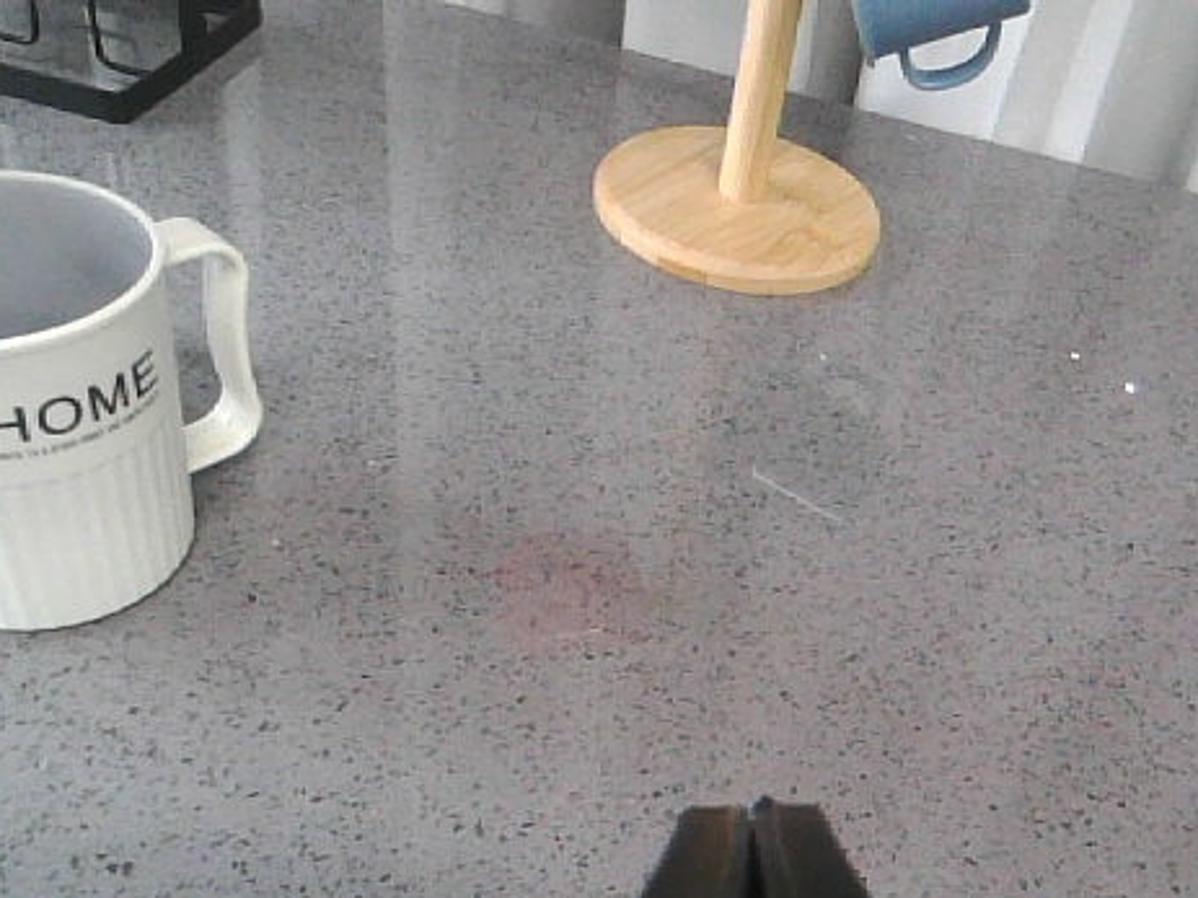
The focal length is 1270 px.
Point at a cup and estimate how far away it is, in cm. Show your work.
Location: (63, 446)
Opposite edges: (94, 187), (94, 617)
Size in the image = 617 - 187 = 430 px
True size ≈ 11.4 cm
Distance from the camera = focal length × true size / size in the image = 1270 × 11.4 / 430 = 33.7 cm
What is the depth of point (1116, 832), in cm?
36.8
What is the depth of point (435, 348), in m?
0.47
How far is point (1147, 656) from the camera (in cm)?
42.5
